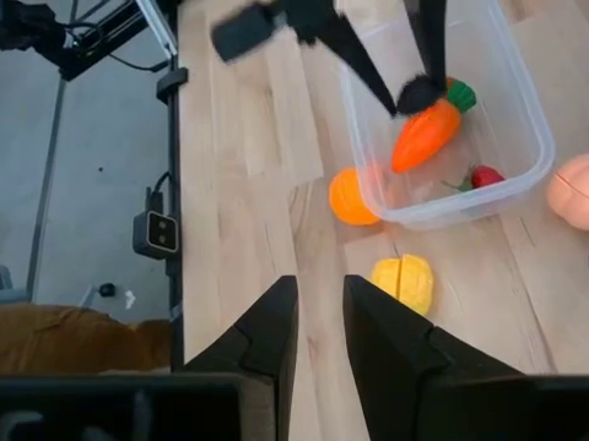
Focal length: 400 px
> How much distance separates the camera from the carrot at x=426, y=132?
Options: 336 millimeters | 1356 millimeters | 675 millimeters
336 millimeters
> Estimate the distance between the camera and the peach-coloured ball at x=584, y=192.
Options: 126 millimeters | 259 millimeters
259 millimeters
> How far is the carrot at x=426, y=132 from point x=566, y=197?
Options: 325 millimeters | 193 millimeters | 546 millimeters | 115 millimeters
115 millimeters
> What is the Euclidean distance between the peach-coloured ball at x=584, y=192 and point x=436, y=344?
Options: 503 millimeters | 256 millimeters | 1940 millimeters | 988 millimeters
256 millimeters
